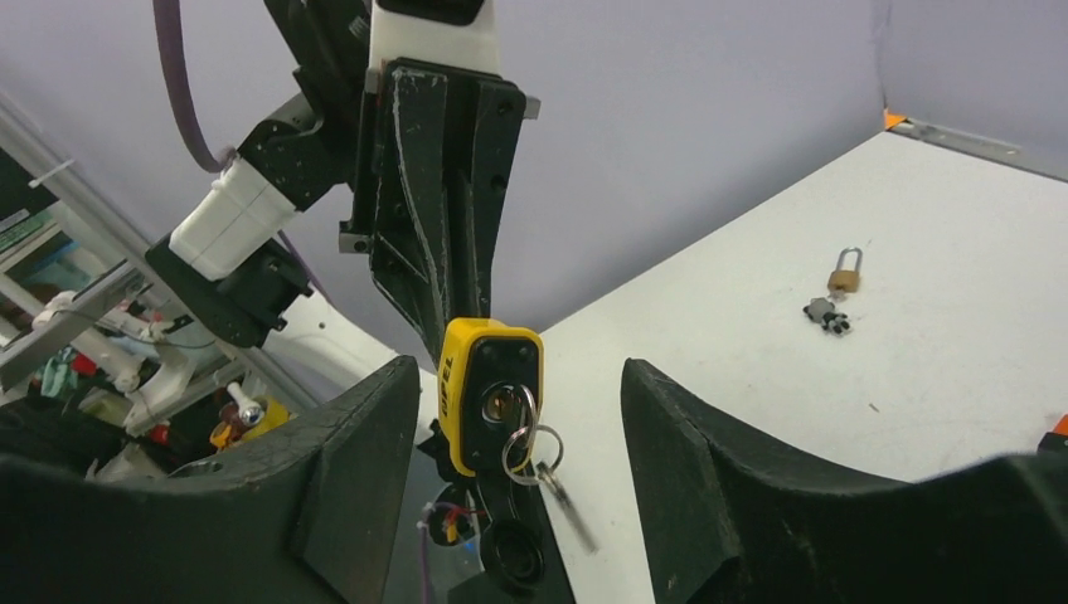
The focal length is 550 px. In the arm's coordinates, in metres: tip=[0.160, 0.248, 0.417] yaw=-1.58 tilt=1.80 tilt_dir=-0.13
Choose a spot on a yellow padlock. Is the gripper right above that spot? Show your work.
Yellow padlock: pixel (489, 390)
Spot straight below the gripper: below the picture
Error right in the picture ~ -0.019 m
Error up in the picture ~ 0.014 m
Picture right, in the arm's axes = (cos(yaw), sin(yaw)) = (cos(-1.58), sin(-1.58)) = (-0.009, -1.000)
Picture up, in the arm's axes = (-sin(yaw), cos(yaw)) = (1.000, -0.009)
Move = error right * picture right + error up * picture up = -0.019 * (-0.009, -1.000) + 0.014 * (1.000, -0.009) = (0.014, 0.019) m
Target = tip + move = (0.160, 0.248) + (0.014, 0.019) = (0.174, 0.267) m
Distance to move = sqrt(0.014**2 + 0.019**2) = 0.024 m
Lined up (within 0.02 m)? 0.024 >= 0.02, so no
